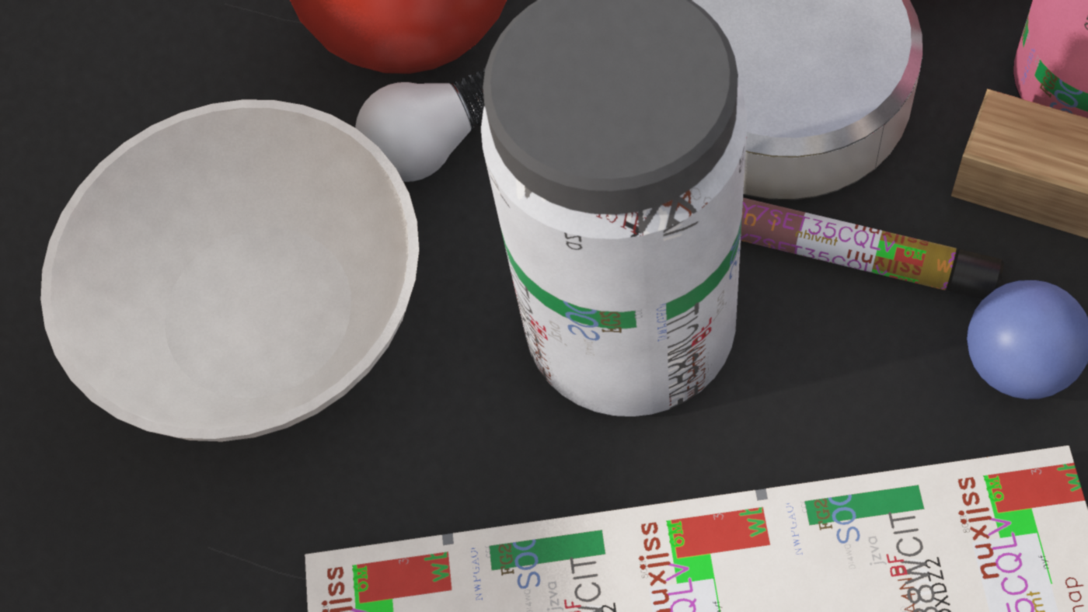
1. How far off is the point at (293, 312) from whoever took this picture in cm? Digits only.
49.7
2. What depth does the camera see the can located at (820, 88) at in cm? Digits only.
48.1
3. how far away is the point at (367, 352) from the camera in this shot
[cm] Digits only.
47.0
